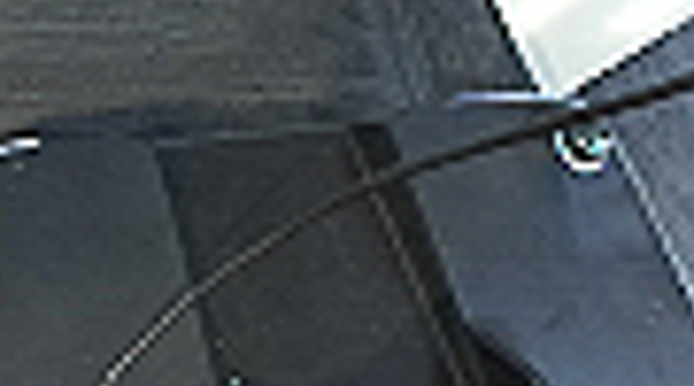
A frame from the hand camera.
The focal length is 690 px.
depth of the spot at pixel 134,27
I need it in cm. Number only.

78.3

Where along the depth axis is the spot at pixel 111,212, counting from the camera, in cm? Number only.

43.9

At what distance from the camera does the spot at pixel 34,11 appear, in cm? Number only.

73.4

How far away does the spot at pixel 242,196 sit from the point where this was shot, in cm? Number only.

52.9

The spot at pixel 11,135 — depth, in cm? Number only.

68.6

